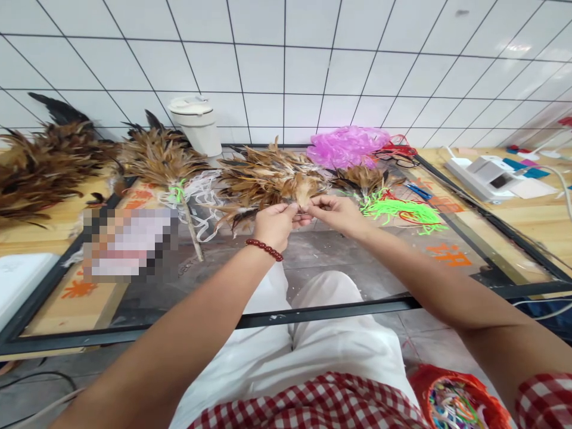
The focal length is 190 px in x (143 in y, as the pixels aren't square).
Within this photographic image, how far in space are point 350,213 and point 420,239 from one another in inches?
51.08

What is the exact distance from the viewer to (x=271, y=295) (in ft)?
1.448

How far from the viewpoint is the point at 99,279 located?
11.08 inches

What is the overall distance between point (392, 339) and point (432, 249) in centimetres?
102.8

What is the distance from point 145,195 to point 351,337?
57.8cm

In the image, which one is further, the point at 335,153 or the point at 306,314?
the point at 335,153

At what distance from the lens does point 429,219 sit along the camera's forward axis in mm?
372

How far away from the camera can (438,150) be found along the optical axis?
636 millimetres

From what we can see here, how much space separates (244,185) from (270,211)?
0.112 m

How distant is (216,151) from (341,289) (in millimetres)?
609

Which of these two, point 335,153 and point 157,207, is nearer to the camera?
point 157,207

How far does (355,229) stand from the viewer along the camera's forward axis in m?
0.271

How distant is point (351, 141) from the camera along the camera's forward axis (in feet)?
1.609

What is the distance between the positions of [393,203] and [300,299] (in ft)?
1.382

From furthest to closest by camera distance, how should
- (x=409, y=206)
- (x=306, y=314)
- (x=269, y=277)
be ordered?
1. (x=269, y=277)
2. (x=409, y=206)
3. (x=306, y=314)

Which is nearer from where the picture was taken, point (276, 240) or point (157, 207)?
point (276, 240)

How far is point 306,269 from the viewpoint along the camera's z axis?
1075 millimetres

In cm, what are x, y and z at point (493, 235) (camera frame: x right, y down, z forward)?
(41.8, 5.8, 36.1)

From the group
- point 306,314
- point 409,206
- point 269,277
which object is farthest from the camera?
point 269,277

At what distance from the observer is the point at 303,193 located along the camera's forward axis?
31.2cm

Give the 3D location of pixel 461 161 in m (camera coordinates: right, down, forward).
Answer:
(0.499, -0.201, 0.517)

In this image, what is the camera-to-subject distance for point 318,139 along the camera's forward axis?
489 millimetres

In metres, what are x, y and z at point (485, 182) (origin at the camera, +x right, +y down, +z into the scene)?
(0.488, -0.103, 0.441)
